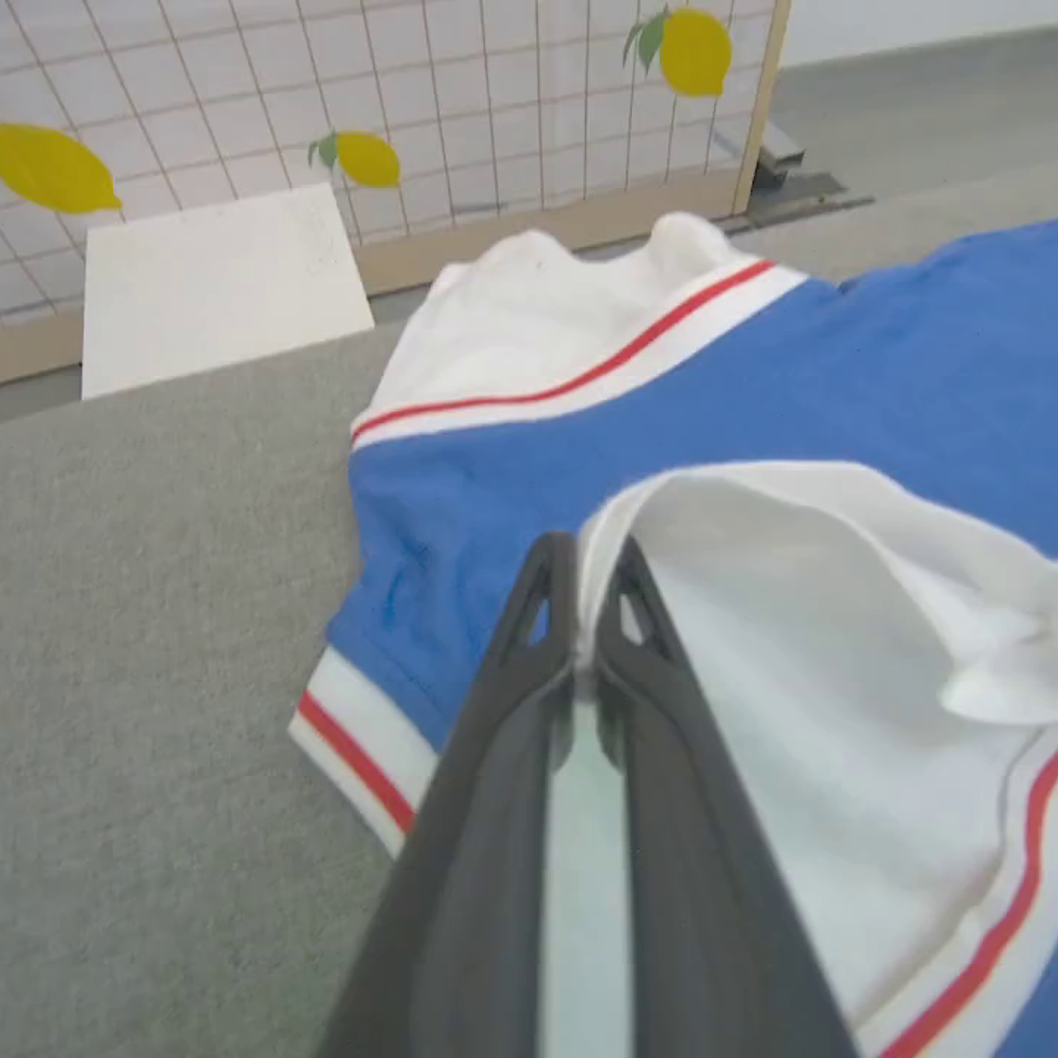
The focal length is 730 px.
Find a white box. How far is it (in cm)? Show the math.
Location: (222, 287)
Endpoints: (85, 315), (352, 252)
Size in pixels = √((352 − 85)² + (315 − 252)²) = 274 px
Physical size ≈ 20.6 cm
Distance = focal length × physical size ÷ size in pixels = 730 × 20.6 ÷ 274 = 54.9 cm
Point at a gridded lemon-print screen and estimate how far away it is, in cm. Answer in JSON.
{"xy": [60, 132], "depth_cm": 52.6}
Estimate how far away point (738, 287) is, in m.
0.236
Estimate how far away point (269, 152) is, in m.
0.591
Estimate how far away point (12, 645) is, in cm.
17.5
